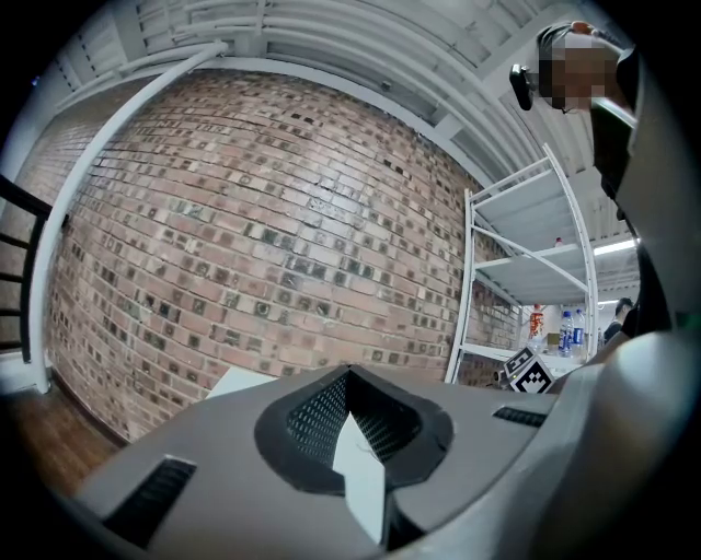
1. Would you say the spot at pixel (460, 353) sits under 300 mm away from the camera?
1: Yes 2: No
2
2. Is distance camera to the spot at pixel (299, 132) smaller than 1000 mm?
1: No 2: Yes
2
3. From where the camera stands, is the spot at pixel (313, 229) or the spot at pixel (423, 193) closer?
1: the spot at pixel (313, 229) 2: the spot at pixel (423, 193)
1
